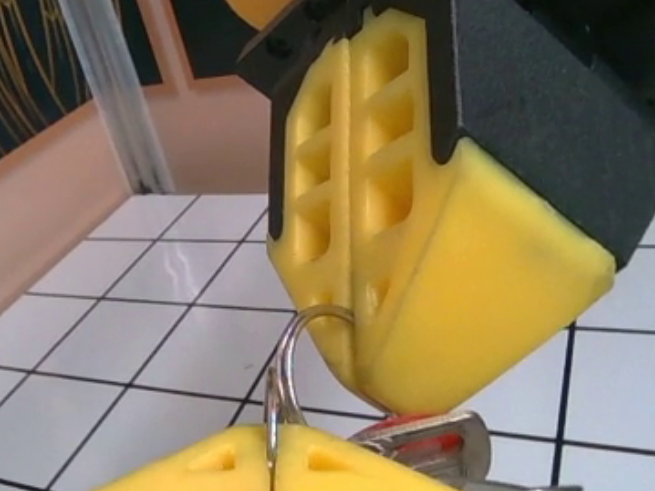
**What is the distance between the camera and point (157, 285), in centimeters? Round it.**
Estimated at 65 centimeters.

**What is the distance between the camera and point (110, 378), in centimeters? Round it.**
Estimated at 55 centimeters.

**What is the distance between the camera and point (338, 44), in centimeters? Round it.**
Estimated at 13 centimeters.

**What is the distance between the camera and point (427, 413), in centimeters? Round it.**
Estimated at 11 centimeters.

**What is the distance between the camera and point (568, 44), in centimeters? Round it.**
Estimated at 13 centimeters.

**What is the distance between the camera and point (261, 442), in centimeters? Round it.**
Estimated at 9 centimeters.

